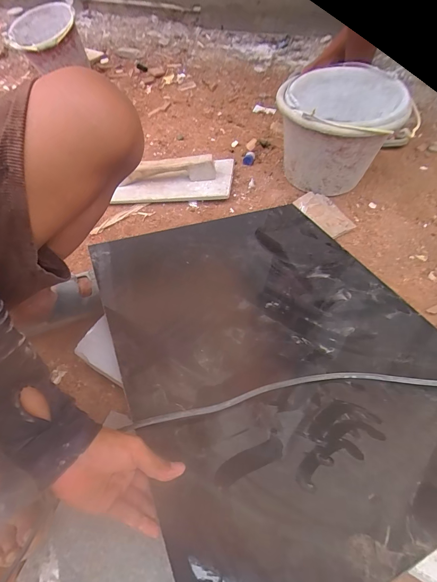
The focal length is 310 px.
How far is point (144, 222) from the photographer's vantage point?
0.80 metres

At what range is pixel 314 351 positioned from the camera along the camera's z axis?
17.61 inches

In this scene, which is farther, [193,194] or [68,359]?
[193,194]

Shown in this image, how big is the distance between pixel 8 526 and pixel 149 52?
189.5cm

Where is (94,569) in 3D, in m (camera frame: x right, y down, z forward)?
(-0.156, 0.348, 0.387)

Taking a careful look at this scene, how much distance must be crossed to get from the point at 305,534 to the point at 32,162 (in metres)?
0.44

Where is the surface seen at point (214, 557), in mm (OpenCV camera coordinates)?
(-4, 246, 285)

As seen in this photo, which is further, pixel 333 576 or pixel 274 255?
pixel 274 255

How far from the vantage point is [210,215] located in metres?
0.77

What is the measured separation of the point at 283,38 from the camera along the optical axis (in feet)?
4.01

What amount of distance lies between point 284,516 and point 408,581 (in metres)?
0.22

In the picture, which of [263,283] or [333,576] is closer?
[333,576]

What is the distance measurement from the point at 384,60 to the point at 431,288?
980mm

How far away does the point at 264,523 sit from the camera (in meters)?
0.30

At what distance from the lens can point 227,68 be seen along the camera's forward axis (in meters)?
1.30

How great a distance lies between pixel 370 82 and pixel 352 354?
629 mm

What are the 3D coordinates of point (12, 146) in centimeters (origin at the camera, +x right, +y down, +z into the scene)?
(-18.7, -13.1, 28.0)

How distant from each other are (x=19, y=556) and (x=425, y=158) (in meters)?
1.18

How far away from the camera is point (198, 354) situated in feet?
1.44

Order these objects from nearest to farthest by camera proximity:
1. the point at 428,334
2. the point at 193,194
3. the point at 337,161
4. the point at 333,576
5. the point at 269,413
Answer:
1. the point at 333,576
2. the point at 269,413
3. the point at 428,334
4. the point at 337,161
5. the point at 193,194

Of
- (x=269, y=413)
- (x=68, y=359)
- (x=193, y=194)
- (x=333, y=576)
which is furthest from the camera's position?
(x=193, y=194)

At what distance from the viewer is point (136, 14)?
1.72 meters

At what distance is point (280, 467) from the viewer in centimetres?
34.0
